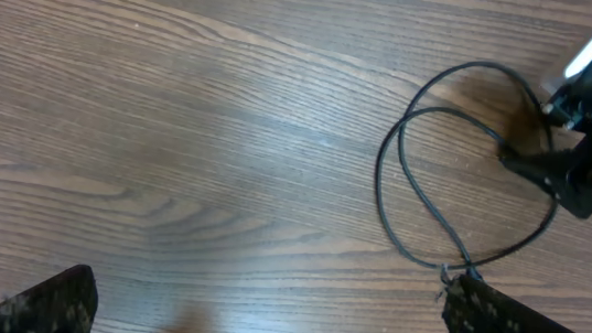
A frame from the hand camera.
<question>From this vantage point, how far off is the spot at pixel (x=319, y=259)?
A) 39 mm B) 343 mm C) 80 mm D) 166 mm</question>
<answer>B</answer>
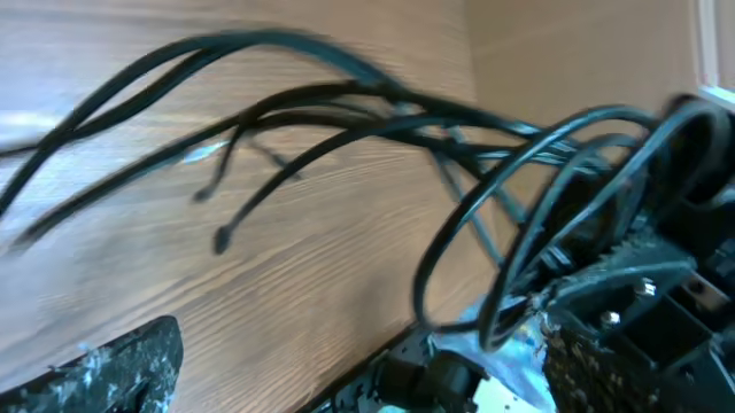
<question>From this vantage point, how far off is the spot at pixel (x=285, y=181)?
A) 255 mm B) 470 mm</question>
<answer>B</answer>
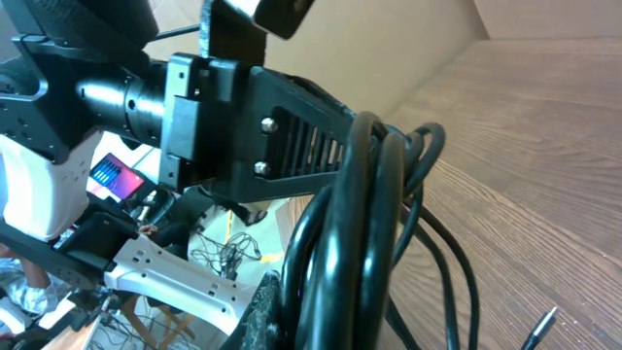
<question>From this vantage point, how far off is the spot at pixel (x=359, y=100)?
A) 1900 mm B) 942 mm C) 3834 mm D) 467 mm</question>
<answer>B</answer>
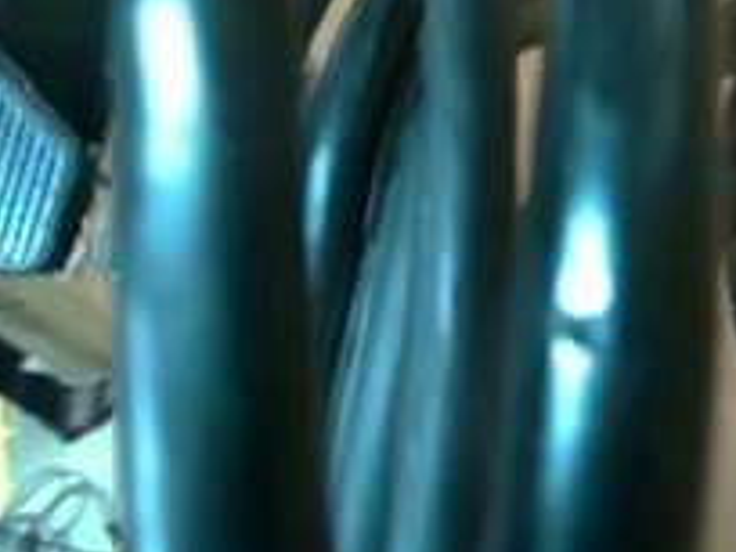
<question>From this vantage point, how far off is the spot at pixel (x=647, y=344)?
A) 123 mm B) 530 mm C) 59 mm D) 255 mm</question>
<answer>C</answer>
